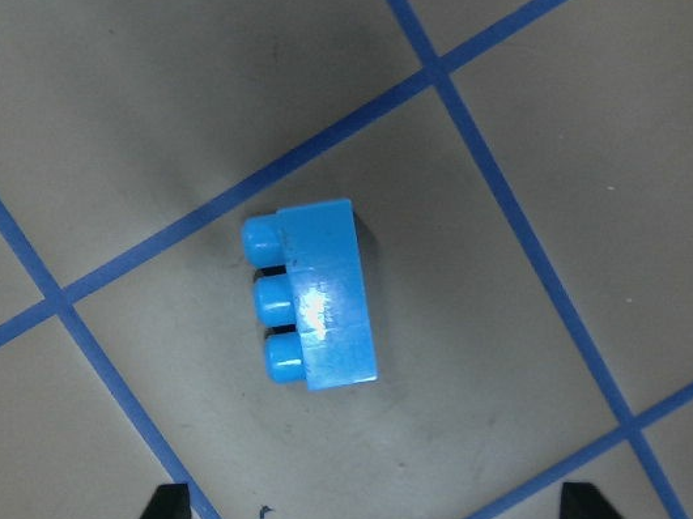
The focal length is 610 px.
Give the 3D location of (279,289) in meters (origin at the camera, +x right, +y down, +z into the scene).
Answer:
(-0.035, 0.016, 0.311)

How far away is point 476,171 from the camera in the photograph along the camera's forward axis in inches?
13.35

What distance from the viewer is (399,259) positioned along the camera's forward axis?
34.1cm

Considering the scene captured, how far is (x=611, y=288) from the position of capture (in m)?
0.355

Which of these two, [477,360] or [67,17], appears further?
[477,360]

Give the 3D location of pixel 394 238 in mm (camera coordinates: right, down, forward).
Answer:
(27, -12, 340)

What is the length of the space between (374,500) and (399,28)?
268 mm

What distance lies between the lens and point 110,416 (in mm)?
336

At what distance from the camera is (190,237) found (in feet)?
1.078

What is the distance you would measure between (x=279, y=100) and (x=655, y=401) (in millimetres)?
283

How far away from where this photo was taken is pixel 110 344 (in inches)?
13.04

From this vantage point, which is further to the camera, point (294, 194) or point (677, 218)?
point (677, 218)

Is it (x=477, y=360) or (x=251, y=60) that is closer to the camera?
(x=251, y=60)

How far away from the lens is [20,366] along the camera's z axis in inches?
12.91

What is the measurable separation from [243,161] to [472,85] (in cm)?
13.0

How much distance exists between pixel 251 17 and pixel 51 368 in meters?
0.218

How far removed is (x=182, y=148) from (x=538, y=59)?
7.79 inches

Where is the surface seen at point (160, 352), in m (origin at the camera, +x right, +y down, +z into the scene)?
(-0.104, 0.052, 0.334)

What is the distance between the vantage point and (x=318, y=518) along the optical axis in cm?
35.6

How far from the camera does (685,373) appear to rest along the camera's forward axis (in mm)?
367

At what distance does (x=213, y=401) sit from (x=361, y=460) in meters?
0.093
